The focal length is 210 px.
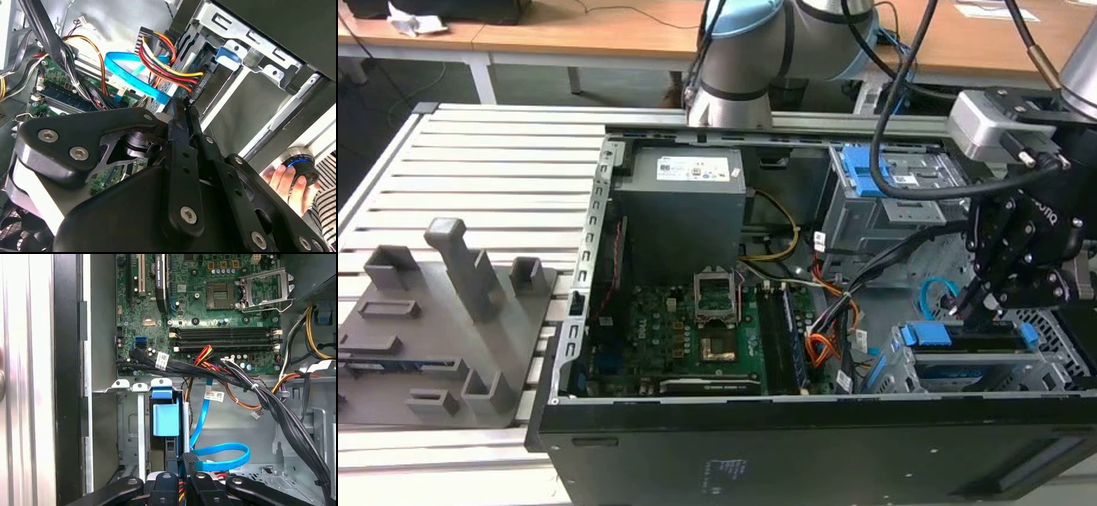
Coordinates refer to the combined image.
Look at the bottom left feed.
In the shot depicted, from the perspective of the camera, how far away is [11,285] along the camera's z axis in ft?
1.132

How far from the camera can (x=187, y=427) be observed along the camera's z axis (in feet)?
0.597

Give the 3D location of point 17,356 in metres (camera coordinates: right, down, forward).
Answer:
(-0.248, -0.043, 0.342)

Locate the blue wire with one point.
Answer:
[231, 465]

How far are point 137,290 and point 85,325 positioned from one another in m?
0.174

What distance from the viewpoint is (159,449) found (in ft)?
0.578

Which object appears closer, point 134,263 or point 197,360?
point 197,360

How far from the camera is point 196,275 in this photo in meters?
0.314

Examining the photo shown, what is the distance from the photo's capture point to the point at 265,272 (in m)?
0.291

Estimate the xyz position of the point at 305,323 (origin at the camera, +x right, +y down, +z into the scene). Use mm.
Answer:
(207, -87, 308)

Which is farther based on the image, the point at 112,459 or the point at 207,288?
the point at 207,288

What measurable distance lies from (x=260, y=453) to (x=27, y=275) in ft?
1.571

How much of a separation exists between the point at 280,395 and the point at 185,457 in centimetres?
19.4

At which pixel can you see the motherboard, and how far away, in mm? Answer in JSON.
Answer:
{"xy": [210, 307], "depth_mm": 310}

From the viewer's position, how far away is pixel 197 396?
32.4 centimetres

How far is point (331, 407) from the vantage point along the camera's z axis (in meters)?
0.208

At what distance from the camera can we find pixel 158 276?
0.246 meters

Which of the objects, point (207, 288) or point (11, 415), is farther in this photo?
point (11, 415)

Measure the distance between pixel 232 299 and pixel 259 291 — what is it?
4.1 cm
